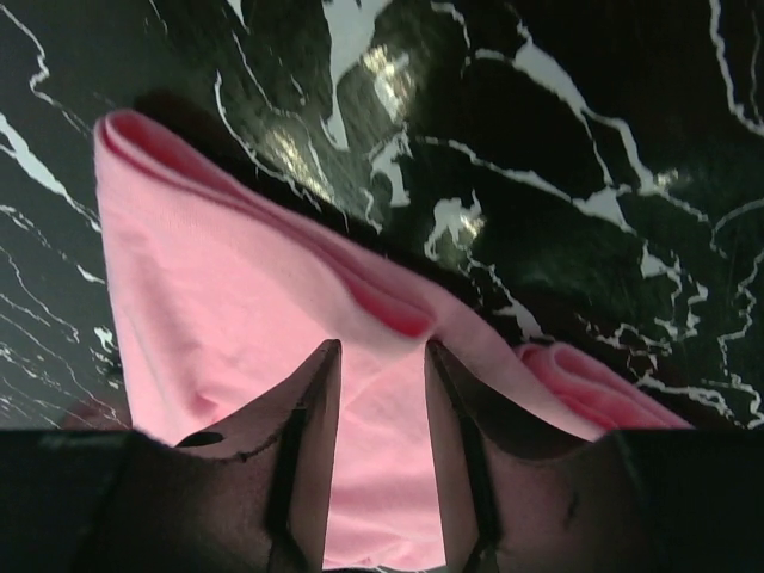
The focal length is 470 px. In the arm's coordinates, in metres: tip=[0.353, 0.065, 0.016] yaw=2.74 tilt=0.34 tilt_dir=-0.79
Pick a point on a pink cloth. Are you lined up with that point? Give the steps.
Pink cloth: at (229, 285)
Spot straight below the gripper: (381, 352)
Offset right in the image ≈ -0.051 m
Offset up in the image ≈ 0.014 m
Image right, in the arm's axes = (cos(yaw), sin(yaw)) = (cos(2.74), sin(2.74)) = (-0.920, 0.391)
Image up, in the arm's axes = (-sin(yaw), cos(yaw)) = (-0.391, -0.920)
Move = offset right · image right + offset up · image up = -0.051 · (-0.920, 0.391) + 0.014 · (-0.391, -0.920) = (0.041, -0.033) m
Target = tip + move = (0.353, 0.065) + (0.041, -0.033) = (0.394, 0.032) m
Distance to move = √(0.041² + (-0.033)²) = 0.053 m
Lined up (within 0.02 m)? 0.053 ≥ 0.02, so no
